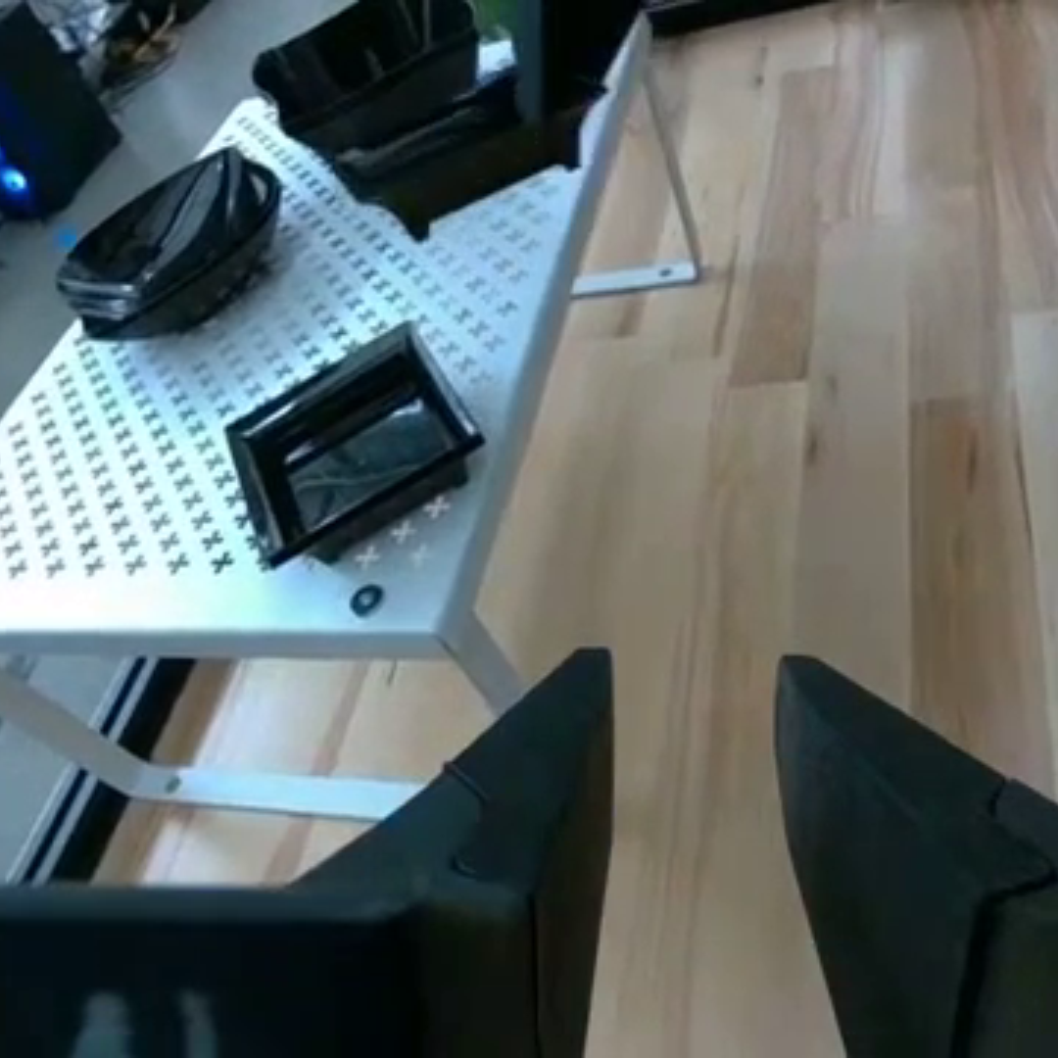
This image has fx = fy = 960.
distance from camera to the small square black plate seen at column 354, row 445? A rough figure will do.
around 28 cm
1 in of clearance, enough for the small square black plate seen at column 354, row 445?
no
